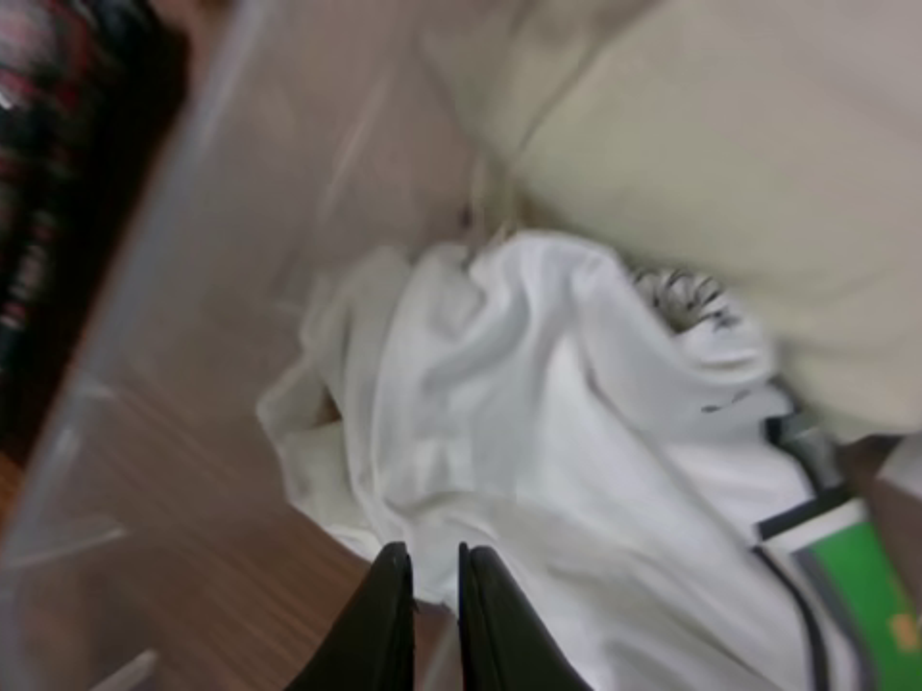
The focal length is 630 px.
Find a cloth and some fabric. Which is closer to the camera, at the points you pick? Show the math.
Cloth: at (542, 434), depth ≈ 18.2 cm
Fabric: at (798, 146), depth ≈ 15.3 cm
Depths: 15.3 < 18.2
Answer: fabric
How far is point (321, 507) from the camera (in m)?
0.21
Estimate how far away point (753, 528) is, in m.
0.16
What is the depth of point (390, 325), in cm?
19.5
